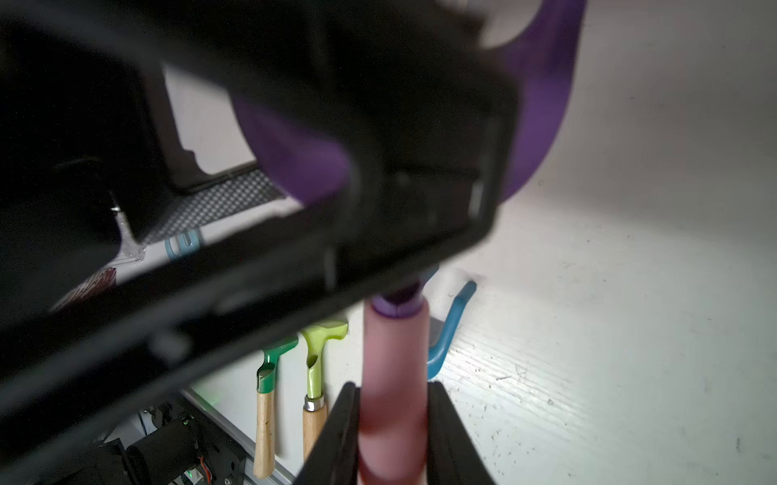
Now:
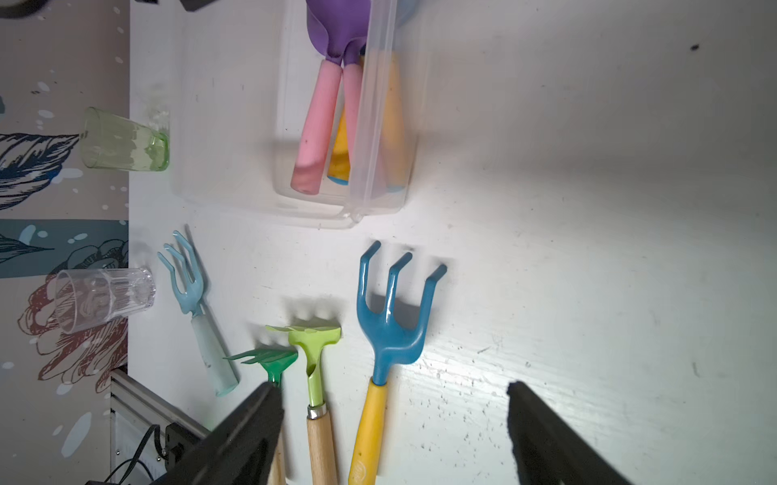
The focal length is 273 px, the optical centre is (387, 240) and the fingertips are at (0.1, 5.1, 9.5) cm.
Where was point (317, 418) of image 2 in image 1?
[314, 411]
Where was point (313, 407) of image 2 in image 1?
[311, 398]
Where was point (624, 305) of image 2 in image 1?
[673, 364]
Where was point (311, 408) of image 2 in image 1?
[309, 399]
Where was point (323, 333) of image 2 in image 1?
[328, 327]
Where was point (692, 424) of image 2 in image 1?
out of view
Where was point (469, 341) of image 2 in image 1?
[489, 365]
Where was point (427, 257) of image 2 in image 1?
[455, 270]
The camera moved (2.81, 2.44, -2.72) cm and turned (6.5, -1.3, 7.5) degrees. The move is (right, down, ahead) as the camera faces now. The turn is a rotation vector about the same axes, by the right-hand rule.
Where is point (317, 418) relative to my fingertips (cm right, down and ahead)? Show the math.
In image 1: (314, 411)
Lens distortion: small
Without the rotation = (314, 411) rotated by (-6.5, 1.3, -7.5) degrees = (341, 465)
Shift in y = 465 - 418 = 47 px
Pixels from centre = 465 - 240 = 225 px
Depth = (focal length * move down - pixels from centre * move ahead) / shift = (273 * 2.44 - 225 * (-2.72)) / 47 = (666.12 - (-612)) / 47 = 1278.12 / 47 = 27.2 cm
Right of the camera ≈ -7.0 cm
Down from the camera ≈ 16.6 cm
Offset = (right, down, depth) - fingertips = (-7.0, 16.6, 27.2) - (0.1, 5.1, 9.5) = (-7.1, 11.5, 17.7) cm
Would the fingertips close on that exact spot? no
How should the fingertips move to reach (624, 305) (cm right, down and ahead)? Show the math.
In image 1: (673, 364)
Lens distortion: small
Without the rotation = (673, 364) rotated by (-6.5, 1.3, -7.5) degrees = (719, 364)
Shift in x = 719 - 624 = 95 px
Pixels from centre = 719 - 387 = 332 px
Depth = (focal length * move right - pixels from centre * move ahead) / shift = (273 * 2.81 - 332 * (-2.72)) / 95 = (767.13 - (-903.04)) / 95 = 1670.17 / 95 = 17.6 cm
Right of the camera ≈ 15.3 cm
Down from the camera ≈ 3.9 cm
Offset = (right, down, depth) - fingertips = (15.3, 3.9, 17.6) - (0.1, 5.1, 9.5) = (15.2, -1.2, 8.1) cm
Would the fingertips close on that exact spot? no
